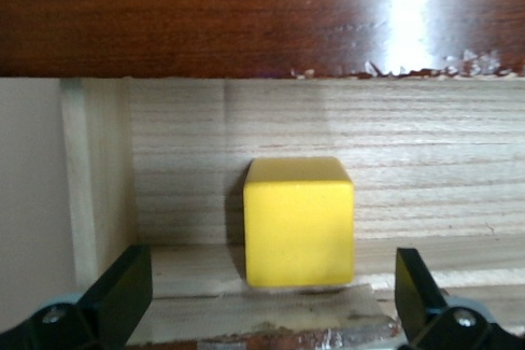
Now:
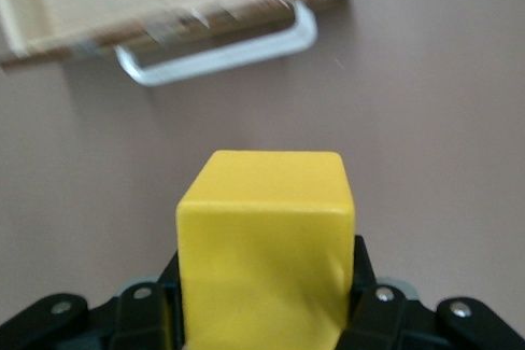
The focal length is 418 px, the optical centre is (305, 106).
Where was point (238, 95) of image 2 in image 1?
hidden
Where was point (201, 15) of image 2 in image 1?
hidden
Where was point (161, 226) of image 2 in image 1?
out of view
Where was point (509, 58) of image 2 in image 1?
out of view
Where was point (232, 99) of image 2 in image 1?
hidden
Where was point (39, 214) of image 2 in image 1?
out of view
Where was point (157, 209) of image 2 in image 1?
out of view
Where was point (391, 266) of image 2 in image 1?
out of view
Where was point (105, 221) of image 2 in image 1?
out of view
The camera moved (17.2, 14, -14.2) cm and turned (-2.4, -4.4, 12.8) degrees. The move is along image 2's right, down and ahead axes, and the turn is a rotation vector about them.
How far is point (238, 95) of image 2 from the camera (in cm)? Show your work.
In image 1: hidden, so can't triangulate
Depth ≈ 51.8 cm
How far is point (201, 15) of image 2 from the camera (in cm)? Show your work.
In image 1: hidden, so can't triangulate
Depth ≈ 32.4 cm
